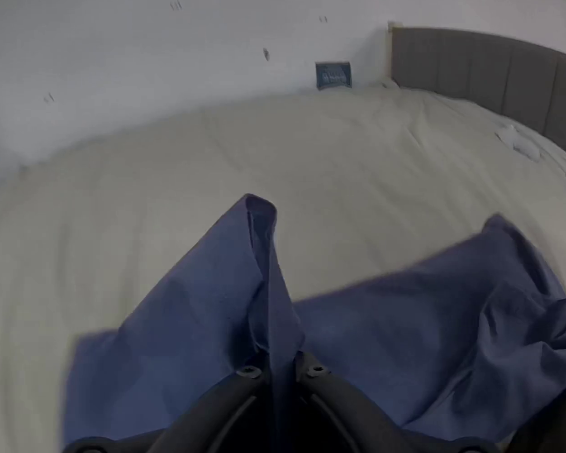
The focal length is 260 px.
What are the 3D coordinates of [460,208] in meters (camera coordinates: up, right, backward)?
(0.027, 0.237, -0.292)

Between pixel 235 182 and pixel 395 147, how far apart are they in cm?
29.2

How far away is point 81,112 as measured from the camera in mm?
839

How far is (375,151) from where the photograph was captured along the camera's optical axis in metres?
0.42

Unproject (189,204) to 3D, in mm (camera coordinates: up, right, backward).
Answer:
(30, -121, -322)

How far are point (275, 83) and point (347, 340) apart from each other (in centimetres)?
113.0

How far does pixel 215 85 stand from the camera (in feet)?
3.19

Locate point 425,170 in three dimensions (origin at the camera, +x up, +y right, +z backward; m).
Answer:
(0.092, 0.227, -0.368)

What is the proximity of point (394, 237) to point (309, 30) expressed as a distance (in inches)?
42.92

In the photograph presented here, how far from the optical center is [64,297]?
0.21m

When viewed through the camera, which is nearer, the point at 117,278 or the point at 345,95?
the point at 117,278

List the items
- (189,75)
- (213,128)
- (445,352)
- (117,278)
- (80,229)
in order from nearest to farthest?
(445,352)
(117,278)
(80,229)
(213,128)
(189,75)

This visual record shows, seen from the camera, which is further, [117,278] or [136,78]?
[136,78]

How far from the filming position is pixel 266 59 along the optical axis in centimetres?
96.3

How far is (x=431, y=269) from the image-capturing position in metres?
0.20

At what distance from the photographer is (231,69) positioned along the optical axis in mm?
953

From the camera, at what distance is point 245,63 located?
37.42 inches

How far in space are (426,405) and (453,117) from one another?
731mm

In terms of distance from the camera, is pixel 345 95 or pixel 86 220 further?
pixel 345 95

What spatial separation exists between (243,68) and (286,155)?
2.622 ft

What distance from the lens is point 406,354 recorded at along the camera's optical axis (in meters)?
0.15

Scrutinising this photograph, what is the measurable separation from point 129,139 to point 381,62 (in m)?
1.16

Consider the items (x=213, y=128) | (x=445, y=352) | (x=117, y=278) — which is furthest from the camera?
(x=213, y=128)
